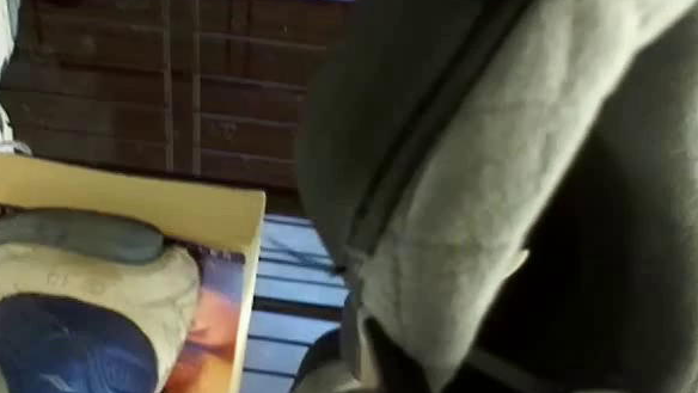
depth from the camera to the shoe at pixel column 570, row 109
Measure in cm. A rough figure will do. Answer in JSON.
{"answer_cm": 13}
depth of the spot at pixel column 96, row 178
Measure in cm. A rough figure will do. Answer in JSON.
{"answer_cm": 34}
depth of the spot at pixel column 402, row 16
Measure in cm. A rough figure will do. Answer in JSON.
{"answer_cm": 14}
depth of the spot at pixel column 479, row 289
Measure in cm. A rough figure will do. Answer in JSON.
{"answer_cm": 14}
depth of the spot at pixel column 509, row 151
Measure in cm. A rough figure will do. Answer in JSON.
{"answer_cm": 13}
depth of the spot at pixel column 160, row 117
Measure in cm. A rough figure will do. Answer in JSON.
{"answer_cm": 76}
